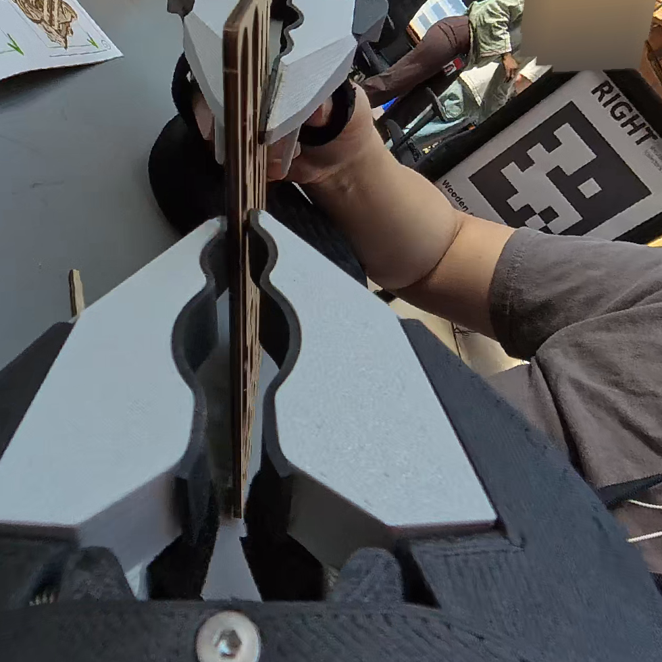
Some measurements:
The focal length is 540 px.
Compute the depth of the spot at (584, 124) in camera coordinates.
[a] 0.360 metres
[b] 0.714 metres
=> [b]
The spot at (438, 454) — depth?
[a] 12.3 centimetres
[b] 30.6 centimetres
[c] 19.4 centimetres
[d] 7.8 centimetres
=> [d]
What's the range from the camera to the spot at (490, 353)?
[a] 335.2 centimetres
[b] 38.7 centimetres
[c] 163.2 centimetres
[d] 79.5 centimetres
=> [c]
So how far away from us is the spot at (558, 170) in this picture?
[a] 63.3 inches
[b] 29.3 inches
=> [b]
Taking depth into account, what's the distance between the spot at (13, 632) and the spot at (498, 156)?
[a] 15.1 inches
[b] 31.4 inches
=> [b]
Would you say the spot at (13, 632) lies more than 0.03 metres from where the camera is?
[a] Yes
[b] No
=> [a]
